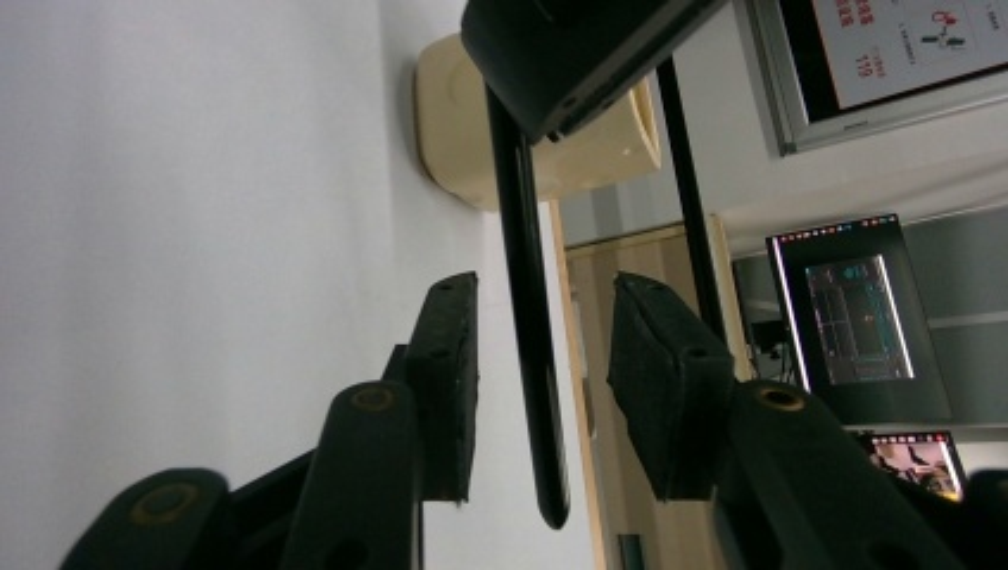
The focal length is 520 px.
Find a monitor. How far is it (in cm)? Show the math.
Pixel: (852, 309)
Edges: (834, 224), (879, 421)
Size in pixels = √((879 - 834)² + (421 - 224)²) = 202 px
Real size ≈ 59.9 cm
Distance = focal length × real size / size in pixels = 520 × 59.9 / 202 = 154.2 cm
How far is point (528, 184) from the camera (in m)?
0.099
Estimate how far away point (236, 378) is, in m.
0.151
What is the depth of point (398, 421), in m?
0.066
